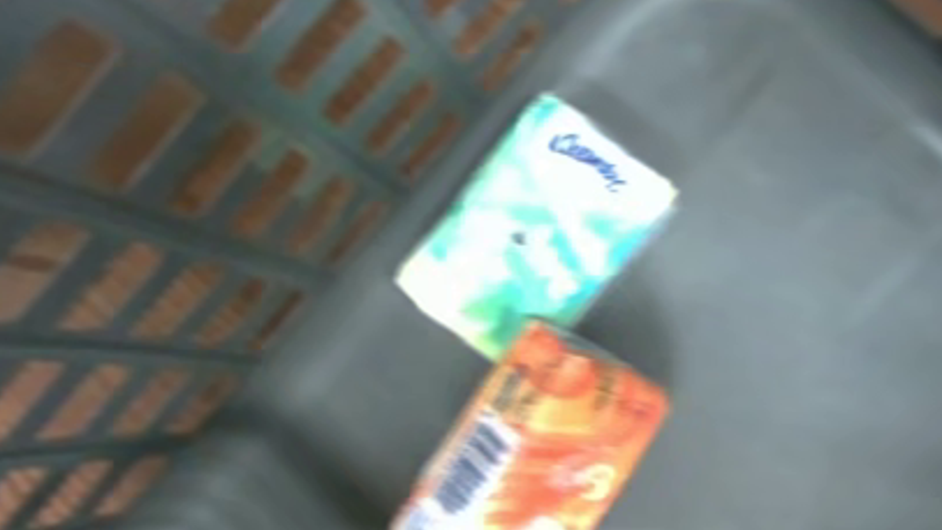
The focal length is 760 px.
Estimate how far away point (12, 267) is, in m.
0.14
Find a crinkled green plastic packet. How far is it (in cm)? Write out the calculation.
Pixel: (554, 216)
Edges: (461, 334), (612, 141)
Span in pixels = sqrt((612 - 461)^2 + (334 - 141)^2) = 245 px
True span ≈ 7.2 cm
Depth = focal length * true span / span in pixels = 760 * 7.2 / 245 = 22.3 cm
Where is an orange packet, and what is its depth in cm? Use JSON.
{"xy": [524, 475], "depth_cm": 20.0}
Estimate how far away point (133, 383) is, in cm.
20.1
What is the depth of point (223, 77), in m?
0.15
